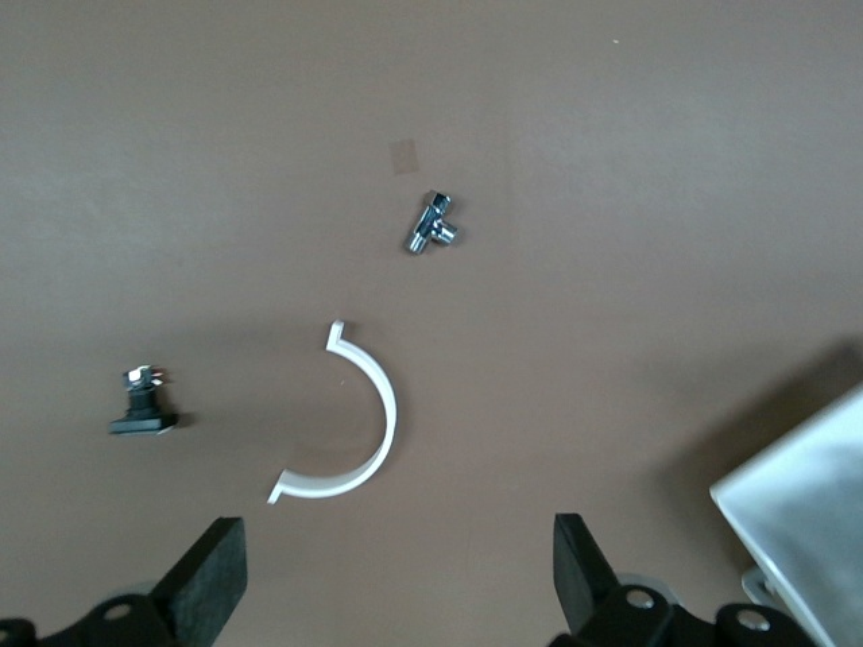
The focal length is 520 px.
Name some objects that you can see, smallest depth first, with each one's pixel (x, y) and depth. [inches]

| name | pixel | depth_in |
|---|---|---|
| black plastic part | [144, 415] | 19.8 |
| white curved plastic piece | [289, 483] | 20.6 |

